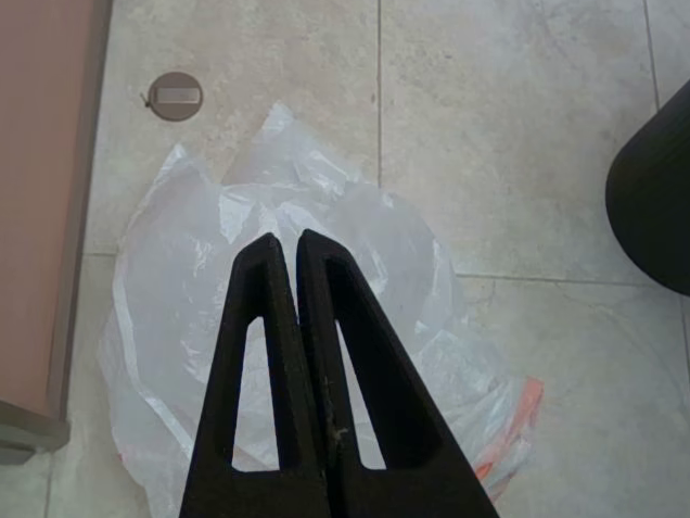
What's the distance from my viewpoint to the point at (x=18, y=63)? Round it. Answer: 47 centimetres from the camera.
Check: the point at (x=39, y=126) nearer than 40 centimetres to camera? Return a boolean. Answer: False
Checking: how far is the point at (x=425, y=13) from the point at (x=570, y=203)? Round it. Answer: 28 centimetres
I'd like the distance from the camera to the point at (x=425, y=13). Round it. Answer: Roughly 88 centimetres from the viewpoint.
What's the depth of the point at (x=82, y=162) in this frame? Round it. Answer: It's about 68 centimetres away.
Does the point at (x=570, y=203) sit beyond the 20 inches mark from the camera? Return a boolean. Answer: True
